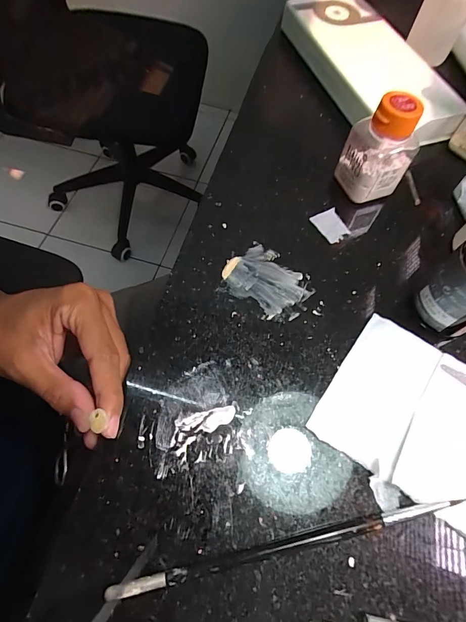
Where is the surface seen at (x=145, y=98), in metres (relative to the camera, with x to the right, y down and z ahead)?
(-0.257, -0.625, 1.017)

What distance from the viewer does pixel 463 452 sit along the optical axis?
200mm

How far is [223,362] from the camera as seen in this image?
220mm

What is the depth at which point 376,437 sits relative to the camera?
0.667 feet

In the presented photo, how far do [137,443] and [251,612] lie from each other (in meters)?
0.099

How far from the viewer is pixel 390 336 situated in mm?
233

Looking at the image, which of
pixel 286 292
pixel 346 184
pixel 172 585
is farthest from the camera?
pixel 346 184

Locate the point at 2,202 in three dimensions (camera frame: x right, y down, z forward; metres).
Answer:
(-0.887, -0.420, 1.330)

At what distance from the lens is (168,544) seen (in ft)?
0.576

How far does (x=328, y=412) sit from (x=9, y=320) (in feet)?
0.661

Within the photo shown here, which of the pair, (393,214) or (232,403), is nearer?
(232,403)

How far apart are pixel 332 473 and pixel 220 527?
0.224 feet

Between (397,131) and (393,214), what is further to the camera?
(393,214)

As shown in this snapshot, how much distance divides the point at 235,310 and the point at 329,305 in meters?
0.066

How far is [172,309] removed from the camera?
0.771 feet

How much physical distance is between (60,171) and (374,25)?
135.2 centimetres

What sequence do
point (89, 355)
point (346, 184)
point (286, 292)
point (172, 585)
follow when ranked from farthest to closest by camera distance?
1. point (346, 184)
2. point (286, 292)
3. point (89, 355)
4. point (172, 585)

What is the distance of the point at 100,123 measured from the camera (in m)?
0.942

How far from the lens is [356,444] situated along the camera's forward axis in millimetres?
201

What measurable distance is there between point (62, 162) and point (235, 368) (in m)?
1.560

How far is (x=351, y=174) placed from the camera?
0.273m

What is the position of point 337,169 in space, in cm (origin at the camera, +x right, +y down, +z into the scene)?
(8.7, -11.9, 28.9)

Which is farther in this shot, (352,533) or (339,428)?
(339,428)
